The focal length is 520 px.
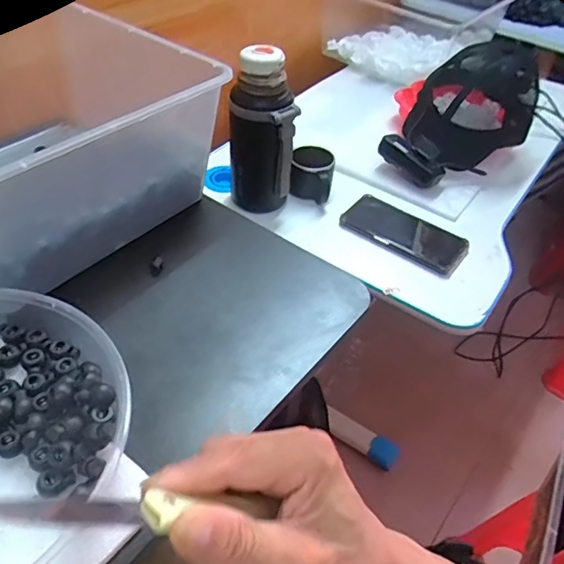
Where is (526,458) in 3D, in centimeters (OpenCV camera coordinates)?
(66.9, 48.3, 142.0)

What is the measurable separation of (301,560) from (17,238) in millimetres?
329

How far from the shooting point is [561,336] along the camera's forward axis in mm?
1500

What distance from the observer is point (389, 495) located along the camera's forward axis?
1493 millimetres

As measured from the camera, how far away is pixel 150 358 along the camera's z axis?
42.2 cm

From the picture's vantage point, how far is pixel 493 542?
1001 mm

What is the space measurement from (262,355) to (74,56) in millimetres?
471

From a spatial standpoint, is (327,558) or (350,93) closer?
(327,558)

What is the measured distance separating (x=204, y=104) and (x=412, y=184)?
36.5 centimetres

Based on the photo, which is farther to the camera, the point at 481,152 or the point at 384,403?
the point at 384,403

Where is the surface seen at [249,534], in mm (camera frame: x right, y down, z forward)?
(-14, 109, 224)

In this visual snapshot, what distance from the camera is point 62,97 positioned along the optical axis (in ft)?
2.139

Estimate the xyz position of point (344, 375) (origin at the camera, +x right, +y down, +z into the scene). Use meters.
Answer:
(0.166, 0.250, 1.384)

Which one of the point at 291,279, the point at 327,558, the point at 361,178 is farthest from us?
the point at 361,178

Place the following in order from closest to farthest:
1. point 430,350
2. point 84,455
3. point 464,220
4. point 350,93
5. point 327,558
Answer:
point 327,558
point 84,455
point 464,220
point 350,93
point 430,350

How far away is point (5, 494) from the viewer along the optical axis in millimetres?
327

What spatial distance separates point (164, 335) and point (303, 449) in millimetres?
230

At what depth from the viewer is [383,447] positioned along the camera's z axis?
1152mm

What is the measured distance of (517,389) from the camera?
1319mm

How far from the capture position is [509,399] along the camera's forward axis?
1333 mm

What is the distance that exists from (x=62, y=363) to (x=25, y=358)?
28 mm

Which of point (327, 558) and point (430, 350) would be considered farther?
point (430, 350)

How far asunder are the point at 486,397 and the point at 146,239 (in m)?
1.098
